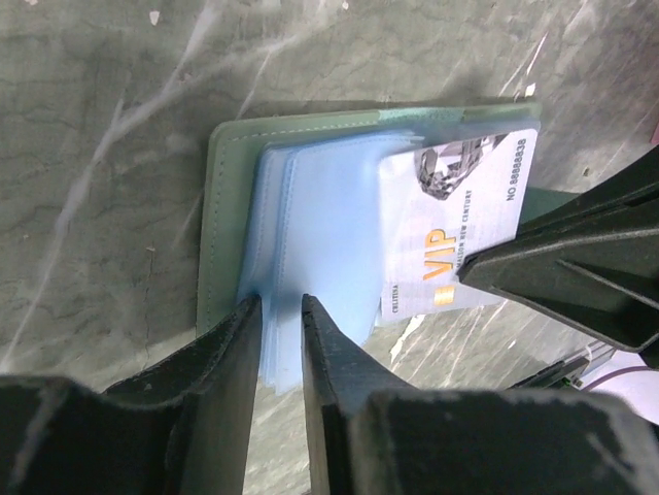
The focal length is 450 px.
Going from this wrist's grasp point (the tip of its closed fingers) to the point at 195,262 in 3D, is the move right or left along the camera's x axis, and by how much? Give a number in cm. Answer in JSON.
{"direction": "left", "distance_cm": 2.3}

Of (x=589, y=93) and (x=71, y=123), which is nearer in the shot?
(x=71, y=123)

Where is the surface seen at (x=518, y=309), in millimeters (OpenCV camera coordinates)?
(142, 47, 345)

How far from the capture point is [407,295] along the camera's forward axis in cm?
18.9

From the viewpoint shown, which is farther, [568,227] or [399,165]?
[568,227]

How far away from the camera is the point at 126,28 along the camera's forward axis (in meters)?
0.089

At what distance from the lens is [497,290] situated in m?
0.188

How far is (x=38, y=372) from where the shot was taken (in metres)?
0.116

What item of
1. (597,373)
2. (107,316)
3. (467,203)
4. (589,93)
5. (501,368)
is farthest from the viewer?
(597,373)

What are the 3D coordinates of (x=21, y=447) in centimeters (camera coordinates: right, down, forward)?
(-2.2, 1.4, 2.9)

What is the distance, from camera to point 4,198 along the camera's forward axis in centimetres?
9.0

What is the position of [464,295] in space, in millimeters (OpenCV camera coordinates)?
(59, 21, 200)

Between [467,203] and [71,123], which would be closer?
[71,123]

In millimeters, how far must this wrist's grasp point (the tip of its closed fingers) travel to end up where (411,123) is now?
78

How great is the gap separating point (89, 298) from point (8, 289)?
0.064 feet

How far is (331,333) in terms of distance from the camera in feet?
0.347

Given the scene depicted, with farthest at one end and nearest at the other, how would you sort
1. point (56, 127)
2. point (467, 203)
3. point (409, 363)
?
point (409, 363), point (467, 203), point (56, 127)

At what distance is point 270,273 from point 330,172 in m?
0.038

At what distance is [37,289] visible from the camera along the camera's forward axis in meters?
0.104

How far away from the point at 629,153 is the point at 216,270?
1.009 ft

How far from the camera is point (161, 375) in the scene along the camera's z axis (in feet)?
0.257

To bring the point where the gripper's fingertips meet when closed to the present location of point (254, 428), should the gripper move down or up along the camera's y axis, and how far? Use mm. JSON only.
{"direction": "down", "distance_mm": 64}

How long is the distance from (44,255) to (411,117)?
0.122 m

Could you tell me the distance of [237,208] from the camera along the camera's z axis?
131mm

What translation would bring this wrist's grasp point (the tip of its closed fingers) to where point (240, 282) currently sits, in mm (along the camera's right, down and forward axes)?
(-12, -7, -2)

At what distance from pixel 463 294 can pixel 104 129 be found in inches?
6.19

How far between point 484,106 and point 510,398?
0.170 metres
